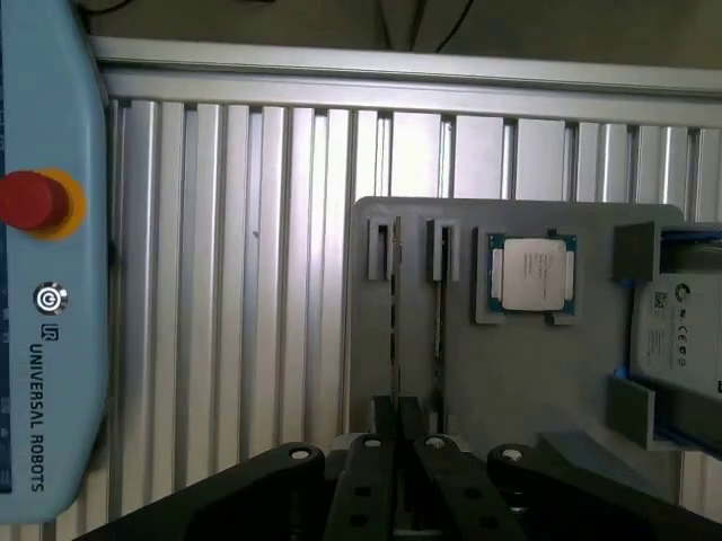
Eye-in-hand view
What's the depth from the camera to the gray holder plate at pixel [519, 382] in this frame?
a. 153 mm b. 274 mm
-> b
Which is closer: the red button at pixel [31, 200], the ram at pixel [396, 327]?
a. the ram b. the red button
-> b
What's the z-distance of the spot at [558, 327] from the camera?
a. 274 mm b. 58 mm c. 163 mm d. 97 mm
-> a
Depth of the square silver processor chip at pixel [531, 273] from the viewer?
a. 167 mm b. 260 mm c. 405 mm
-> b
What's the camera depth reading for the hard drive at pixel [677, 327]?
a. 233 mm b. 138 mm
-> a
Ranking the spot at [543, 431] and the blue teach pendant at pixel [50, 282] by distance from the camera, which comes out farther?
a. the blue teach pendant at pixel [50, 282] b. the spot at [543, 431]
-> b
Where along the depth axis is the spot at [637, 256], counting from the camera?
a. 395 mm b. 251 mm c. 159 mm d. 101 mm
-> b
